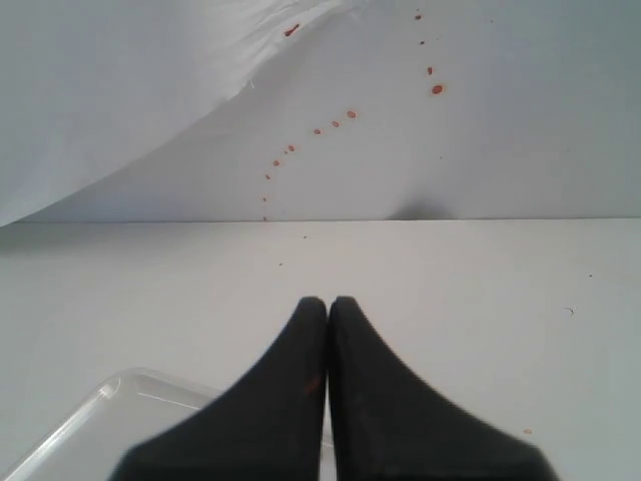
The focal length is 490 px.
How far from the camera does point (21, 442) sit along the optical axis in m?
0.365

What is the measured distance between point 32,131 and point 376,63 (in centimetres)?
39.1

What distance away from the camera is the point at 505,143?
0.437m

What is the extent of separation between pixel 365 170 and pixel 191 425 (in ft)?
1.489

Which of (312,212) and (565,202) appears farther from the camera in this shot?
(312,212)

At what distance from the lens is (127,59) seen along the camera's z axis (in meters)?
0.441

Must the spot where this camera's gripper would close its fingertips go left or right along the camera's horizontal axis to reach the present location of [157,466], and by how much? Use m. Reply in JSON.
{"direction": "left", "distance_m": 0.018}

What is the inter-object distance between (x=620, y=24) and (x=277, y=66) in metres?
0.277

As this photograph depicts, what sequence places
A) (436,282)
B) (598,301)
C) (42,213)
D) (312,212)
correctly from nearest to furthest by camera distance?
(598,301)
(436,282)
(312,212)
(42,213)

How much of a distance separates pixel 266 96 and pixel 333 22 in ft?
0.342

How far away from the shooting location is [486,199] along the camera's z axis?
1.561 ft

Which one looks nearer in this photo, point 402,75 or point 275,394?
point 275,394

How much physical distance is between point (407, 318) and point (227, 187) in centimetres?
29.2

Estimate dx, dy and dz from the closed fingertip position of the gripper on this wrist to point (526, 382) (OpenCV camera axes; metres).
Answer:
(0.127, 0.066, 0.188)

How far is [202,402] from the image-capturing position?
1.171 ft

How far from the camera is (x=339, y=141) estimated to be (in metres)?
0.496

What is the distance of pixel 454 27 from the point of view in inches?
15.53

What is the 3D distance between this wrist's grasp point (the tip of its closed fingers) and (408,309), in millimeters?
288

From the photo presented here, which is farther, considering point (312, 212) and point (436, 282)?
point (312, 212)

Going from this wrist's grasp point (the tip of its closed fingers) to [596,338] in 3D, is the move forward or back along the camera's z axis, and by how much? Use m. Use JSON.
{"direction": "forward", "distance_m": 0.206}

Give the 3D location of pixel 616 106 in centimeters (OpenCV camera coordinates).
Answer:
(23.0, -8.8, 38.7)

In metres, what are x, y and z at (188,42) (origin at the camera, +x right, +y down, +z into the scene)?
(-0.105, -0.143, 0.399)

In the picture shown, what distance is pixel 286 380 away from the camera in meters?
0.077

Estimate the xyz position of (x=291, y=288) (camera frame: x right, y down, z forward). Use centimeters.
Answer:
(-2.6, 6.3, 46.2)

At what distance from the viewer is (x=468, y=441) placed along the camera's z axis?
0.190 ft

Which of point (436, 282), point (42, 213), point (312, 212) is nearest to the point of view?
point (436, 282)
